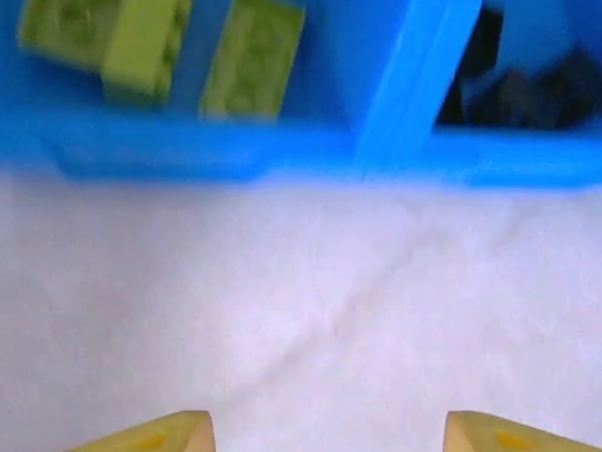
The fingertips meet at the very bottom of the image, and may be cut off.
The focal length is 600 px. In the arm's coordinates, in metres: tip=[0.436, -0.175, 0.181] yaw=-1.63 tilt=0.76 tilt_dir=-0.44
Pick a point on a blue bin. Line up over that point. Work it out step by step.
Blue bin: pixel (411, 48)
Going straight down, the gripper lands at: (195, 396)
Error right in the image: about 0.043 m
Error up in the image: about 0.102 m
Image right, in the arm's axes = (cos(yaw), sin(yaw)) = (cos(-1.63), sin(-1.63)) = (-0.059, -0.998)
Image up, in the arm's axes = (-sin(yaw), cos(yaw)) = (0.998, -0.059)
Move = error right * image right + error up * image up = 0.043 * (-0.059, -0.998) + 0.102 * (0.998, -0.059) = (0.099, -0.049) m
Target = tip + move = (0.436, -0.175) + (0.099, -0.049) = (0.535, -0.224) m
Distance to move = sqrt(0.099^2 + (-0.049)^2) = 0.110 m
Lined up before moving (within 0.02 m)? 0.110 >= 0.02, so no
